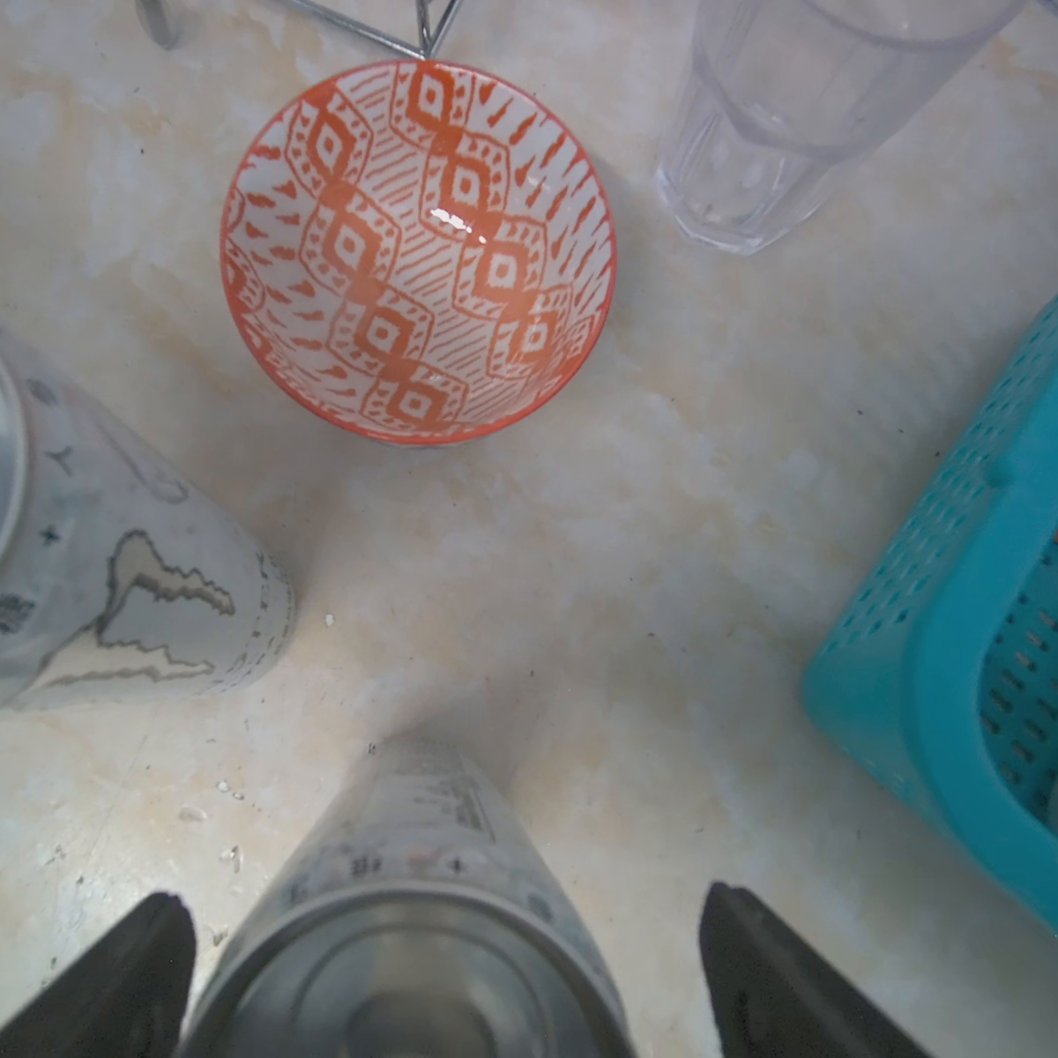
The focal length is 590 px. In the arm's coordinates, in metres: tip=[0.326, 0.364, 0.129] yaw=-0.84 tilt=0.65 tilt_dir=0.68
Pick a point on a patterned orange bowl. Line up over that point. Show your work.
Patterned orange bowl: at (417, 226)
Spot straight below the gripper: (453, 902)
Offset right in the image ~ -0.011 m
Offset up in the image ~ 0.180 m
Image right, in the arm's axes = (cos(yaw), sin(yaw)) = (cos(-0.84), sin(-0.84)) = (0.667, -0.745)
Image up, in the arm's axes = (-sin(yaw), cos(yaw)) = (0.745, 0.667)
Move = offset right * image right + offset up * image up = -0.011 * (0.667, -0.745) + 0.180 * (0.745, 0.667) = (0.127, 0.128) m
New position = tip + move = (0.326, 0.364) + (0.127, 0.128) = (0.453, 0.492) m
Distance to move = sqrt(0.127**2 + 0.128**2) = 0.180 m
Lined up already (within 0.02 m)? 0.180 >= 0.02, so no
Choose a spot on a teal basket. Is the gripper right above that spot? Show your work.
Teal basket: at (975, 721)
Spot straight below the gripper: (453, 902)
Offset right in the image ~ 0.098 m
Offset up in the image ~ 0.026 m
Image right, in the arm's axes = (cos(yaw), sin(yaw)) = (cos(-0.84), sin(-0.84)) = (0.667, -0.745)
Image up, in the arm's axes = (-sin(yaw), cos(yaw)) = (0.745, 0.667)
Move = offset right * image right + offset up * image up = 0.098 * (0.667, -0.745) + 0.026 * (0.745, 0.667) = (0.085, -0.056) m
New position = tip + move = (0.326, 0.364) + (0.085, -0.056) = (0.411, 0.308) m
Distance to move = sqrt(0.085**2 + (-0.056)**2) = 0.102 m
Lined up (within 0.02 m)? 0.102 >= 0.02, so no
